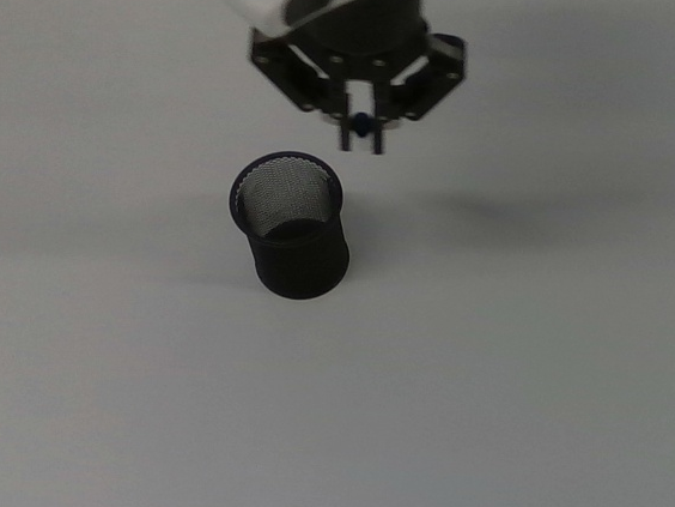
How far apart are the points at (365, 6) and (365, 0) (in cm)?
0.4
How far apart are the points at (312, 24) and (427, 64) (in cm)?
8.8
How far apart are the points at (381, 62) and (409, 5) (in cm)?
5.4
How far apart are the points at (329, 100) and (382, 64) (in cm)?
5.8
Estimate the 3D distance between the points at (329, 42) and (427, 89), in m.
0.086
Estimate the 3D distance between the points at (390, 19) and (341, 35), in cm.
2.9
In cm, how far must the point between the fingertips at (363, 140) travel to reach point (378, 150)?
1.7
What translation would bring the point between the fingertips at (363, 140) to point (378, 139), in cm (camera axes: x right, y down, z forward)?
1.3, 0.3, -1.9
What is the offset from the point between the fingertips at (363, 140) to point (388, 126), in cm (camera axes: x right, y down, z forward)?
2.0, -0.4, -2.5
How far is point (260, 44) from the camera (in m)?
0.638
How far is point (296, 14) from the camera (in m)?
0.529
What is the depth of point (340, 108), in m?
0.683
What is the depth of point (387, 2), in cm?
57.1
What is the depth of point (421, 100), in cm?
67.3
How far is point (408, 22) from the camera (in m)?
0.597
